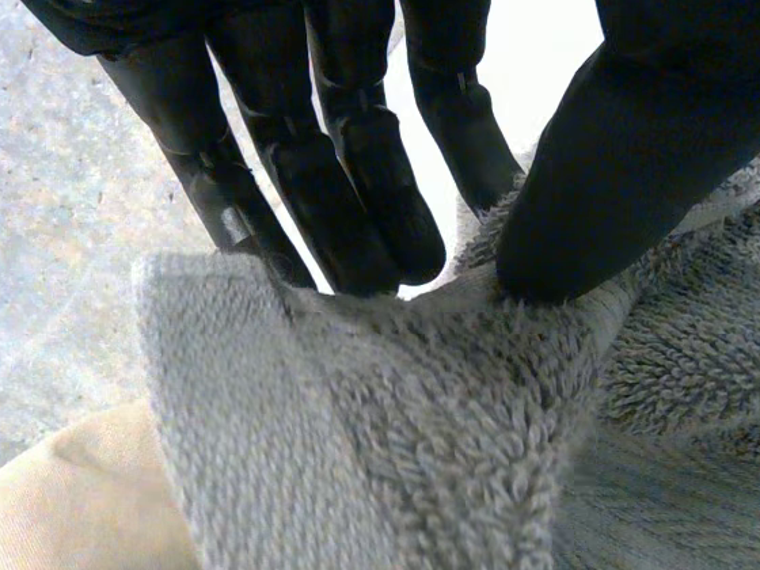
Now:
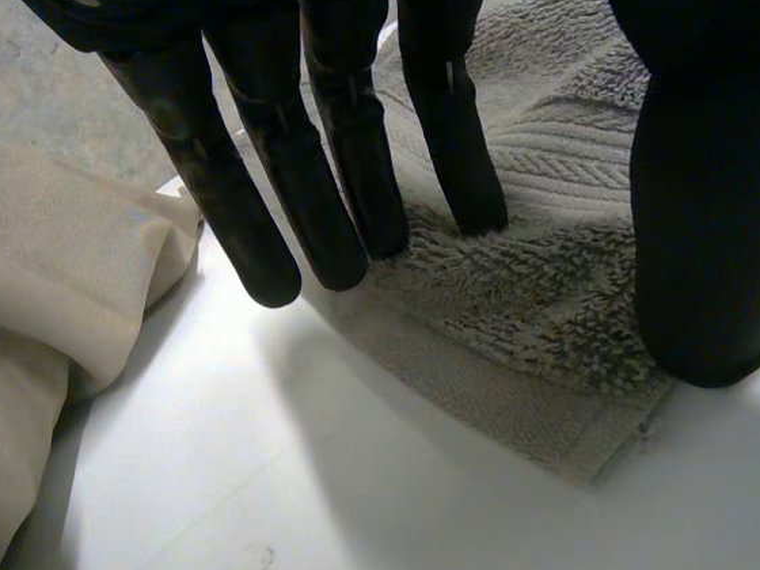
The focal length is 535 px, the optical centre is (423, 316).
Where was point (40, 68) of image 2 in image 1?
[93, 220]
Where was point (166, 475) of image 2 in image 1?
out of view
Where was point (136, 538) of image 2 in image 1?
out of view
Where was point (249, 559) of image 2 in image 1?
out of view
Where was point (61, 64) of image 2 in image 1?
[109, 209]
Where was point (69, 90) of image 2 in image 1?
[122, 229]
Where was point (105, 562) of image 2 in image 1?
out of view
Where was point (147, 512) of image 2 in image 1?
out of view
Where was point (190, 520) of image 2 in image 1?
out of view
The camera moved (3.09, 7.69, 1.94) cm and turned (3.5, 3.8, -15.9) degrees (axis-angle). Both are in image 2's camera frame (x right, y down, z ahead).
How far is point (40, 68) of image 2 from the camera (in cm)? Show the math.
Same point in image 1: (93, 220)
Lens distortion: small
With the camera's turn undone = (93, 220) rotated by (-3.5, -3.8, 15.9) degrees = (84, 156)
Disparity in y = 156 - 68 = 88 px
Pixels from centre = 156 - 316 = -160 px
Depth = (focal length * move down - pixels from centre * move ahead) / disparity = (535 * 7.69 - (-160) * 1.94) / 88 = (4114.15 - (-310.4)) / 88 = 4424.55 / 88 = 50.3 cm
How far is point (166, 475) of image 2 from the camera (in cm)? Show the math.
Same point in image 1: out of view, so can't triangulate
Depth by eye ~ 15.7 cm
